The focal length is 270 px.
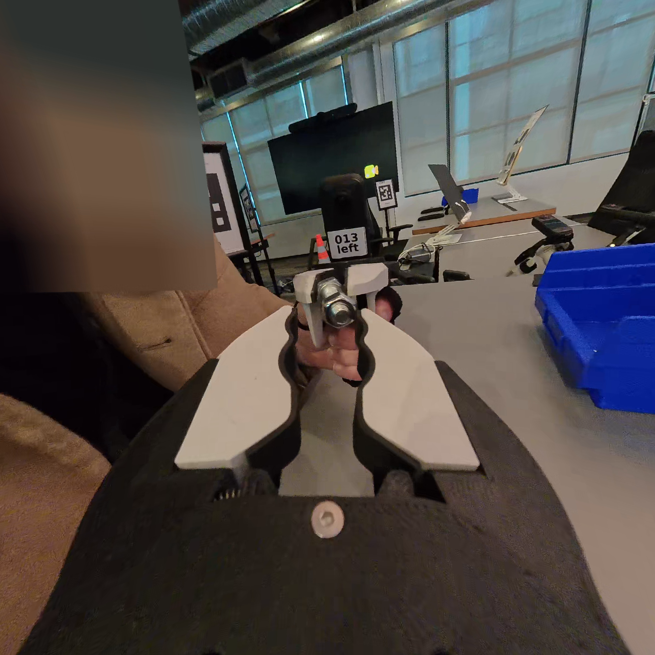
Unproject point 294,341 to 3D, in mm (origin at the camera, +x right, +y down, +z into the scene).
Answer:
(-15, 6, 126)

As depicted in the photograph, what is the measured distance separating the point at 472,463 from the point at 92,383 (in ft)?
0.766

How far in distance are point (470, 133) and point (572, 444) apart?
17.235 feet

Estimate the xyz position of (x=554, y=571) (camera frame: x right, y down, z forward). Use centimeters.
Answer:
(3.9, 4.2, 4.7)

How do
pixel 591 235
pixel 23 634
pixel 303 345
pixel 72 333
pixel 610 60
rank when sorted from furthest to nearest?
pixel 610 60, pixel 591 235, pixel 303 345, pixel 72 333, pixel 23 634

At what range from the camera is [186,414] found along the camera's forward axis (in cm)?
7.4

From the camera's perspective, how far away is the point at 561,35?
3.396m

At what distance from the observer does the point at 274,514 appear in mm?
51

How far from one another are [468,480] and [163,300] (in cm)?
23.0

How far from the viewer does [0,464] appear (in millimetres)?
141

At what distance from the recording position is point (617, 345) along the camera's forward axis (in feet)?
0.718

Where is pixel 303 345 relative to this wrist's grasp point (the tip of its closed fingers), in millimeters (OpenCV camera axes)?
(-27, 27, 154)

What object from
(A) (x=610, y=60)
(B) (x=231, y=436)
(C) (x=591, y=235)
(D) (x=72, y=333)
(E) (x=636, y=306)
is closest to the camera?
(B) (x=231, y=436)

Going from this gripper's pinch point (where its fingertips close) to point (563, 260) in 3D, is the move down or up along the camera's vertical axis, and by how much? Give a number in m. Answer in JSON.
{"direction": "up", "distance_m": 0.082}

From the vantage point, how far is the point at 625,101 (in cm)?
345.4

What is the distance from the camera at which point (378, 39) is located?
11.763ft

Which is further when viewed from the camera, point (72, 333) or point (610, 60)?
point (610, 60)

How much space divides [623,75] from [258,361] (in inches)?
228.41

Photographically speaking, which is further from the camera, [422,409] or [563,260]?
[563,260]

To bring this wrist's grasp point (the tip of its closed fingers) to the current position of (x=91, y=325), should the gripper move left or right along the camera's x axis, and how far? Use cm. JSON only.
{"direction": "left", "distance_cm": 17.2}

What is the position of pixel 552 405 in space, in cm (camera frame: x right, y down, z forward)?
(22.3, 7.8, 27.2)

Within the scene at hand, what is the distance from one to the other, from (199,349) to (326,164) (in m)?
4.090

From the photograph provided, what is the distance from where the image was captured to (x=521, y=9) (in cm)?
340.5

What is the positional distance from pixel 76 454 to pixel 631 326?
38.9 centimetres

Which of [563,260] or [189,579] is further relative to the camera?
[563,260]

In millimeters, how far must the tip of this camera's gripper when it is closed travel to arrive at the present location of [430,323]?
377

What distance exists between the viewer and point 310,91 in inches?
174.50
